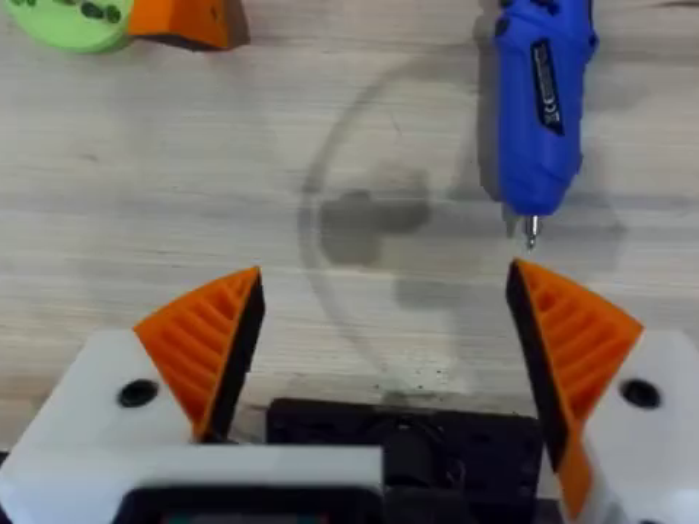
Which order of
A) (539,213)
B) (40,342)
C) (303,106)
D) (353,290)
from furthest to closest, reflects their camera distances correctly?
1. (40,342)
2. (353,290)
3. (303,106)
4. (539,213)

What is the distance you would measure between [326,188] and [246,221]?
2.34 inches

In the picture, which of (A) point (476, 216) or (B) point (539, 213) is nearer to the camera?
(B) point (539, 213)

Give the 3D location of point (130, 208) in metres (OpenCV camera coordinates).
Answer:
(-0.148, -0.036, 0.368)

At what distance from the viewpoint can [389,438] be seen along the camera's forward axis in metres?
0.366

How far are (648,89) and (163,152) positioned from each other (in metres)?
0.307

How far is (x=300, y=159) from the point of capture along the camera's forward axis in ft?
1.137

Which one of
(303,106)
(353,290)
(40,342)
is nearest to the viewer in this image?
(303,106)

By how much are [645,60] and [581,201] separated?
3.57 inches

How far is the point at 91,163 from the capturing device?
1.187 ft

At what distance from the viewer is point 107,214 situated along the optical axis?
371 millimetres

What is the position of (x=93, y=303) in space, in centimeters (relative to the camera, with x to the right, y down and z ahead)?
(-18.3, 3.0, 39.1)

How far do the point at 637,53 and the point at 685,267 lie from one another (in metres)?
0.141

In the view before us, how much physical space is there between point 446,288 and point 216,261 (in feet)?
0.522

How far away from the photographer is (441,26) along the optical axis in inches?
12.45

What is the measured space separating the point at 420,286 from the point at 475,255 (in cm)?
4.3

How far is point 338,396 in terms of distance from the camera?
15.49 inches

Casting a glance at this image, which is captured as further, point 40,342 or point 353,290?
point 40,342

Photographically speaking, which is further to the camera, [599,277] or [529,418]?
[529,418]

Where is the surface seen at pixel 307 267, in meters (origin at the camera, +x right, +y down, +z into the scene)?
(-0.028, 0.003, 0.367)

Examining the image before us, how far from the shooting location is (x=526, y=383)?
0.376 metres

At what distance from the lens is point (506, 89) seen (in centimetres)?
29.2

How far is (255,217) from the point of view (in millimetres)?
360
